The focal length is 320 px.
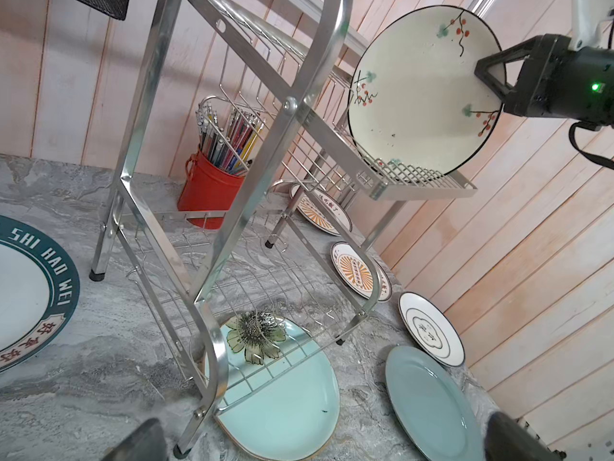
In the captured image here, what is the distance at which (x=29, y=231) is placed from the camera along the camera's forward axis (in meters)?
0.401

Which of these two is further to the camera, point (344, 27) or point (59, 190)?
point (59, 190)

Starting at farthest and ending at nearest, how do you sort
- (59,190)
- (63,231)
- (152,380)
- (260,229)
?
(260,229)
(59,190)
(63,231)
(152,380)

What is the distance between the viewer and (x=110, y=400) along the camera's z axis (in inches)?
13.13

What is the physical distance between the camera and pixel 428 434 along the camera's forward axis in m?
0.511

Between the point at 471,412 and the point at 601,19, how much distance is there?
59.5cm

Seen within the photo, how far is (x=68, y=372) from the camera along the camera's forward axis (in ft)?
1.099

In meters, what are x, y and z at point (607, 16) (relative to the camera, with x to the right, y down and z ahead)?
(0.275, -0.182, 0.290)

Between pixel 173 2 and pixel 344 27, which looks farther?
pixel 173 2

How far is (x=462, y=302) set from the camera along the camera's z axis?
834 mm

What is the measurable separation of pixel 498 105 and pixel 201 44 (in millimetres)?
471

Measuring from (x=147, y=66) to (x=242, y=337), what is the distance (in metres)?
0.321

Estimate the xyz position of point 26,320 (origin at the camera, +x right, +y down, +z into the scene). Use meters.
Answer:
(-0.289, 0.088, 0.348)

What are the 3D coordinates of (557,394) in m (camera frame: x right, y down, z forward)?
(0.572, 0.350, 0.687)

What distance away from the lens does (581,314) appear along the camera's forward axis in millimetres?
667

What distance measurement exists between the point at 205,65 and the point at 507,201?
28.54 inches

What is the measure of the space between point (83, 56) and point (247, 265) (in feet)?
1.221

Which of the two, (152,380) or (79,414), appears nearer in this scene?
(79,414)

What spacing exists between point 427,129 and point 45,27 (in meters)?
0.514

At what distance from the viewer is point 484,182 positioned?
810mm

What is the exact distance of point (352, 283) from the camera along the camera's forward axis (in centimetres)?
72.8

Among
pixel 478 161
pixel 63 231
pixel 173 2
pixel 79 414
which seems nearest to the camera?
pixel 173 2

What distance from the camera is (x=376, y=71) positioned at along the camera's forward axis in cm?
45.4
